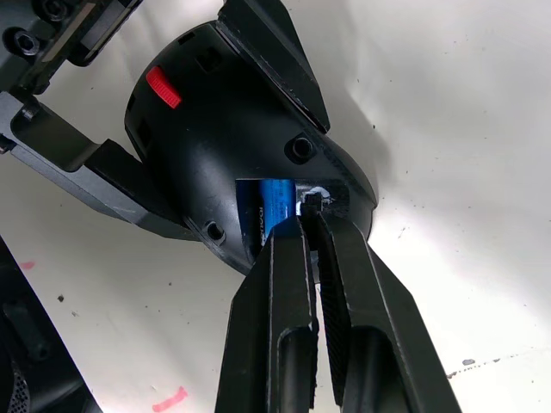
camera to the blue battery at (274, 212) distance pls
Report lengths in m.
0.116 m
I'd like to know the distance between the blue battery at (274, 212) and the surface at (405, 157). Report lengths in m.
0.054 m
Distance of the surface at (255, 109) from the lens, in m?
0.109 m
